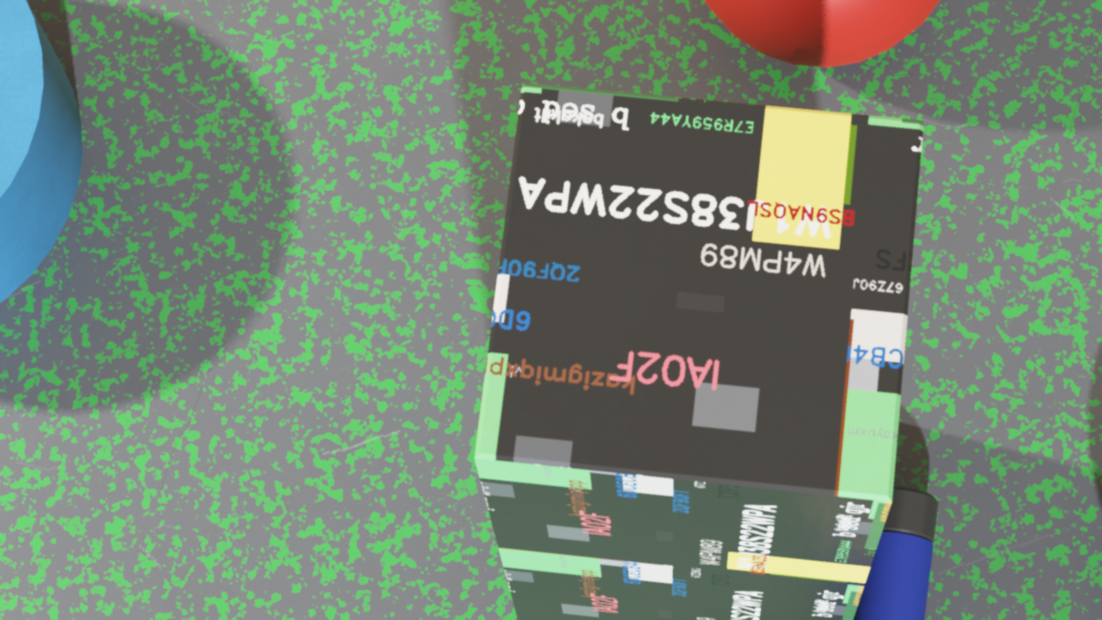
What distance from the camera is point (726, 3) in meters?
0.69

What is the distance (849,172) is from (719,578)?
0.333ft

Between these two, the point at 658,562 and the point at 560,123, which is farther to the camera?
the point at 658,562

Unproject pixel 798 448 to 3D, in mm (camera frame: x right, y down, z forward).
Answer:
(43, 24, 493)

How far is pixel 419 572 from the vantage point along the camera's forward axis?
69.6cm

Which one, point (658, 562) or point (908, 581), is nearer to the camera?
point (658, 562)

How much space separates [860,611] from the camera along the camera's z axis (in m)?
0.68

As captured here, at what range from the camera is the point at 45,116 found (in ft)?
2.26

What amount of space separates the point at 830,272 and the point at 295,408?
0.24 meters

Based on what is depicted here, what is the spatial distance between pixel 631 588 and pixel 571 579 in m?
0.01

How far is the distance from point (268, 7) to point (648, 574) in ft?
0.76

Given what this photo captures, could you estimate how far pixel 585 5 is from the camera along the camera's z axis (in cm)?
73.7

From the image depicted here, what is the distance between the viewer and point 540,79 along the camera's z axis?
28.82 inches

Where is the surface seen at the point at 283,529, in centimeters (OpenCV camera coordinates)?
(-6.5, 5.4, 70.0)

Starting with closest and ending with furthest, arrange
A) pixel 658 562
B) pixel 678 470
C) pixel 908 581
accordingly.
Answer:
pixel 678 470 → pixel 658 562 → pixel 908 581

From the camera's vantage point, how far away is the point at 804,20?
2.248ft

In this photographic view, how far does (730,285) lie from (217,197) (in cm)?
25.3

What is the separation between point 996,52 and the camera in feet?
2.39

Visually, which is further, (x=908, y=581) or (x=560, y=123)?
(x=908, y=581)

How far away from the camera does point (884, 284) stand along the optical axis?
501 mm

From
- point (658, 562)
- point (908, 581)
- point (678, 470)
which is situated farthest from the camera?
point (908, 581)

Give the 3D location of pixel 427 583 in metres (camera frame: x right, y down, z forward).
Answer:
(-0.030, 0.066, 0.695)
